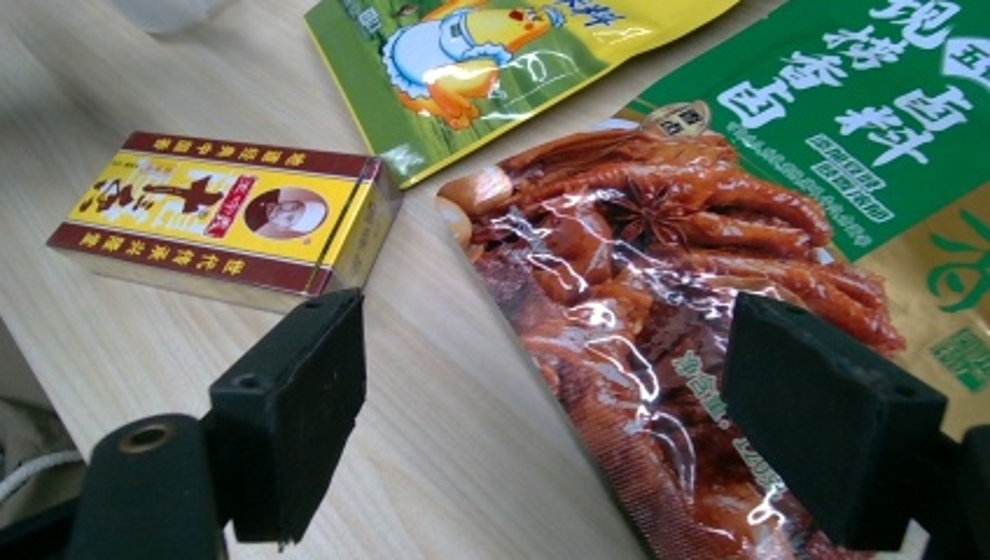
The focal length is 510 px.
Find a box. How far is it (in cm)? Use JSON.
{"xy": [239, 222], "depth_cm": 17.8}
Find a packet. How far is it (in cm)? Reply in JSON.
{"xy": [449, 68], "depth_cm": 20.6}
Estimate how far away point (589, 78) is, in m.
0.201
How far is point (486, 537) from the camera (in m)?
0.140
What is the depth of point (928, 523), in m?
0.062
